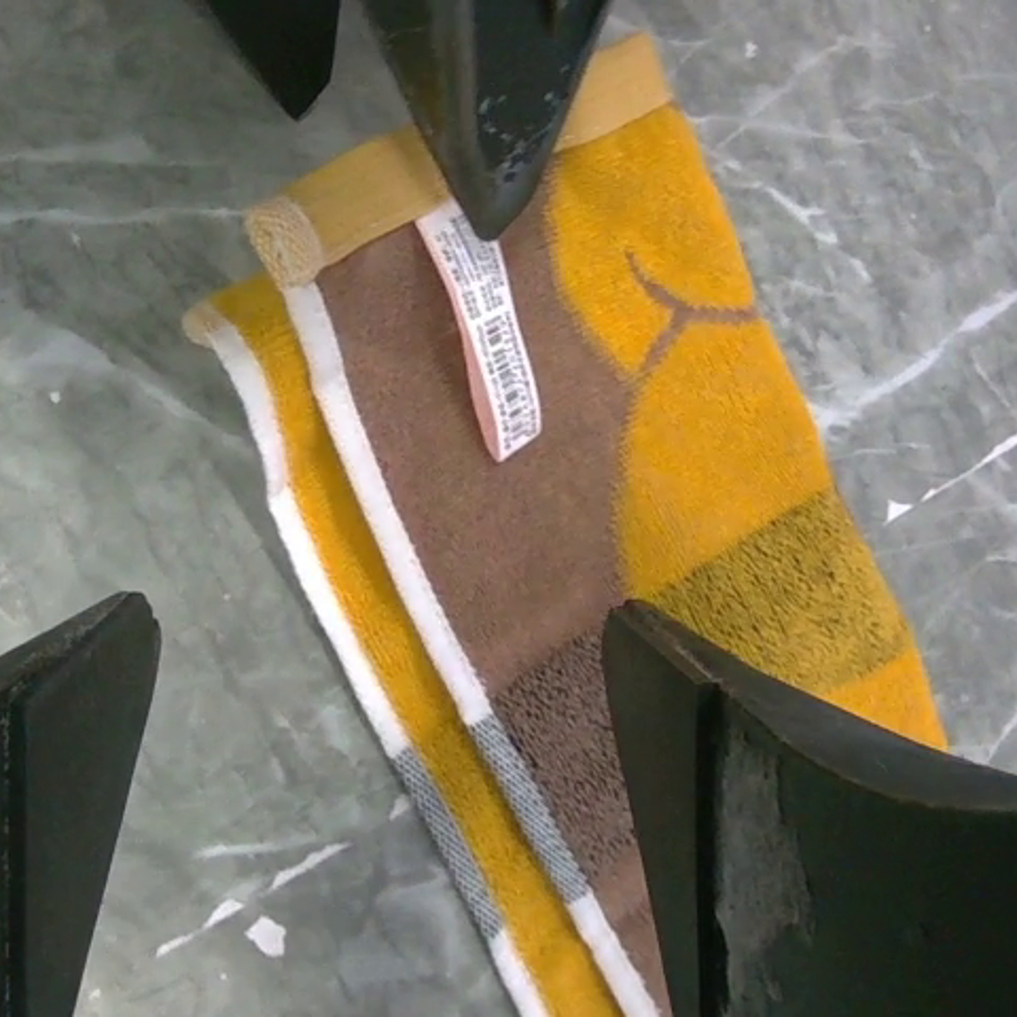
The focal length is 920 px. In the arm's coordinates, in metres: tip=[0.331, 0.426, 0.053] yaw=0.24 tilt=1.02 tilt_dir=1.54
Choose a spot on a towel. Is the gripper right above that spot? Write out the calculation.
Towel: pixel (473, 530)
Spot straight below the gripper: (301, 612)
Gap right in the image ≈ 0.035 m
Gap up in the image ≈ 0.017 m
Image right, in the arm's axes = (cos(yaw), sin(yaw)) = (cos(0.24), sin(0.24)) = (0.971, 0.238)
Image up, in the arm's axes = (-sin(yaw), cos(yaw)) = (-0.238, 0.971)
Move = gap right × image right + gap up × image up = 0.035 × (0.971, 0.238) + 0.017 × (-0.238, 0.971) = (0.030, 0.025) m
Goal = tip + move = (0.331, 0.426) + (0.030, 0.025) = (0.361, 0.451) m
Length of the move = √(0.030² + 0.025²) = 0.039 m
Lined up (within 0.02 m)? 0.039 ≥ 0.02, so no
